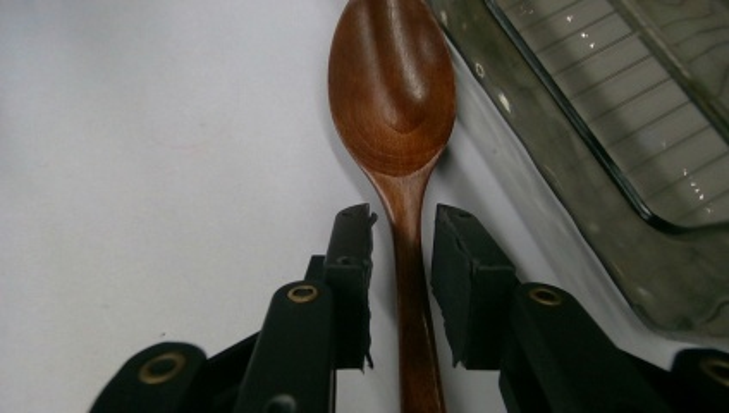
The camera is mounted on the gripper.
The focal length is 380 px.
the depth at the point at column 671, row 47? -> 13.1 cm
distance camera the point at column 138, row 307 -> 12.3 cm
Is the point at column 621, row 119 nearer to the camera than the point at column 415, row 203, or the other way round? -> the point at column 415, row 203
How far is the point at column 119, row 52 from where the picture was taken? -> 14.4 cm
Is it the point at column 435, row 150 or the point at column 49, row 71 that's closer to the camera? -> the point at column 435, row 150
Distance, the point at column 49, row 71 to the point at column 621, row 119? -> 21.2 cm
